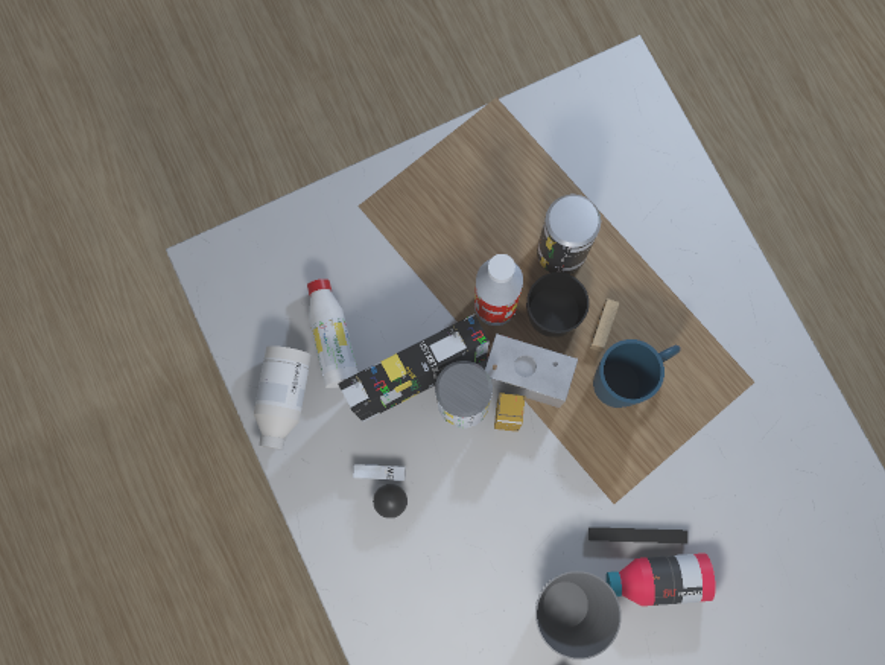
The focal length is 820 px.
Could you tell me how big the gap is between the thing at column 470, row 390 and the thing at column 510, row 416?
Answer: Approx. 0.9cm.
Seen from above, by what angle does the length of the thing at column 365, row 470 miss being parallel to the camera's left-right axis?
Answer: Approx. 3 deg.
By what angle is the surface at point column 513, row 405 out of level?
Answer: Approx. 0 deg.
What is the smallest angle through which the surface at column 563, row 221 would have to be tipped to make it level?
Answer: Approx. 0 deg.
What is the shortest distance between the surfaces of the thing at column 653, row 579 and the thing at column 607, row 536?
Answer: Approx. 1.4cm.
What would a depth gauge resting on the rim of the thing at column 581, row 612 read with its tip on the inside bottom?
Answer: Approx. 11.0cm.
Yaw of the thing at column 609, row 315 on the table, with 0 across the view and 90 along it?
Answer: Approx. 70 deg.
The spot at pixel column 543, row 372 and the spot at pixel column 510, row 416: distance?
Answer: Approx. 7.2cm.
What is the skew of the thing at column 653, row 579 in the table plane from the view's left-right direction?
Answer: Approx. 4 deg.
